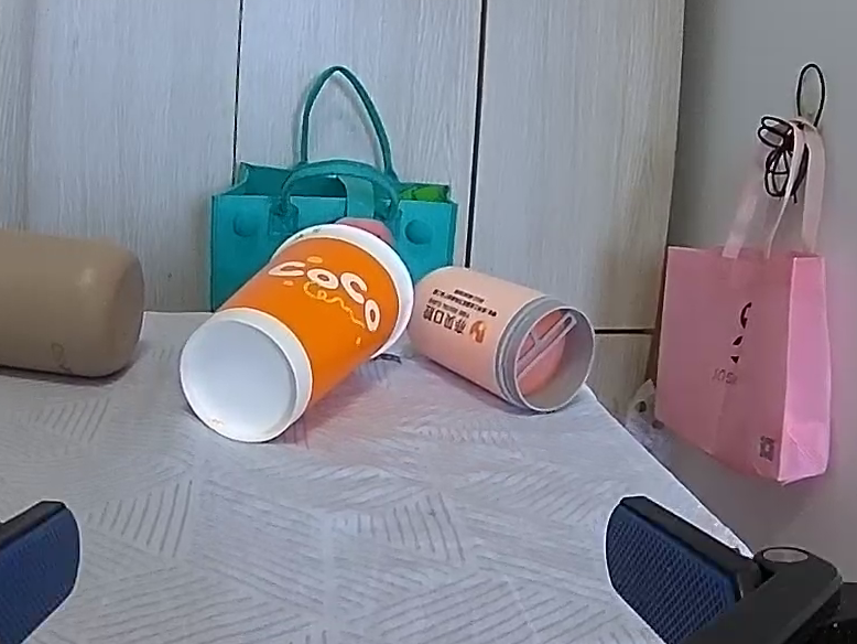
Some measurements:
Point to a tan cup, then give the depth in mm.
<39, 301>, 396 millimeters
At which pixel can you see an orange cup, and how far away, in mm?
<297, 332>, 357 millimeters
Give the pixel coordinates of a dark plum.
No dark plum in view, so I can't say.
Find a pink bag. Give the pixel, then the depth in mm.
<744, 360>, 899 millimeters
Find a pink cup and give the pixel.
<501, 334>
